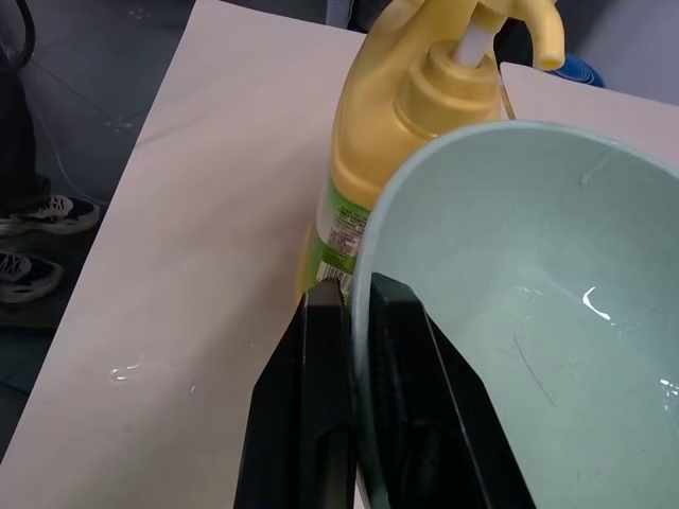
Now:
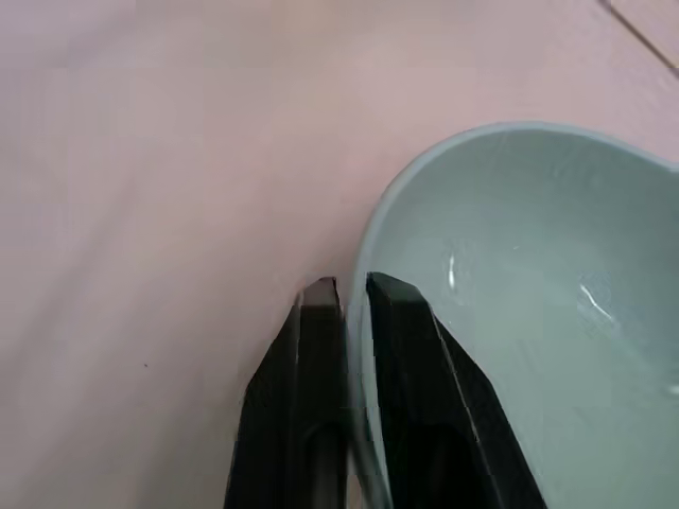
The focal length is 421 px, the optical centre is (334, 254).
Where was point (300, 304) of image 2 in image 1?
on the gripper
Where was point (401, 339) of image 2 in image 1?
on the gripper
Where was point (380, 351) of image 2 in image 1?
on the gripper
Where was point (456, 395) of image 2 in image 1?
on the gripper
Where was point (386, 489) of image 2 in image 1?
on the gripper
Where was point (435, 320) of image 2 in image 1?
on the gripper
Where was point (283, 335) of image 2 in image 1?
on the gripper
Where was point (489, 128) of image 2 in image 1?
moved
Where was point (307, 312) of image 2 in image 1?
on the gripper
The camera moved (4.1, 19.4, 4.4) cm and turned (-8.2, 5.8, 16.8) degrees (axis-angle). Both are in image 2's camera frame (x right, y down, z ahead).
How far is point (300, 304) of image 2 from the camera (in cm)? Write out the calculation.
In image 1: it moves with the camera, so can't triangulate
Depth ≈ 7.3 cm
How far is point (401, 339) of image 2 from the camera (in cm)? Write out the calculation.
In image 1: it moves with the camera, so can't triangulate
Depth ≈ 6.7 cm
